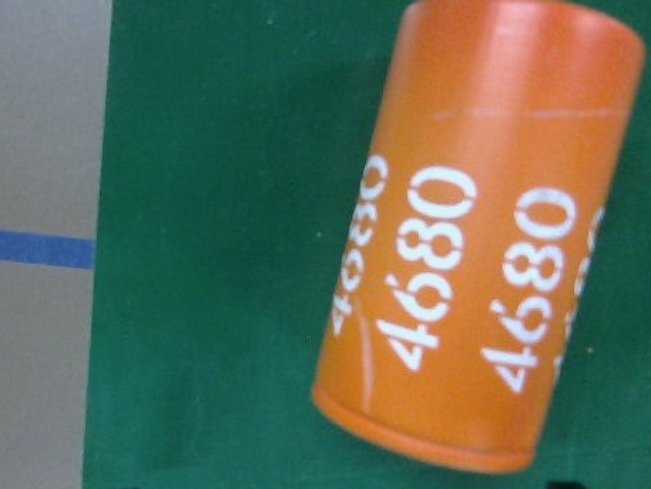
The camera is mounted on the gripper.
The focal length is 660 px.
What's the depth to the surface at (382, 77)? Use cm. Around 15.0 cm.
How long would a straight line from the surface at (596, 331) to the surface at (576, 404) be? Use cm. Around 1.8 cm, point to point.
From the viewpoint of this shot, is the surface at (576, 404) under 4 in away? no
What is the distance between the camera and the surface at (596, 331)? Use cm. Looks like 15.8 cm.
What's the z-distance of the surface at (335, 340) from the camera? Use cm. About 13.7 cm from the camera.
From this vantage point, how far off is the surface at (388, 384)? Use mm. Estimated at 127 mm.
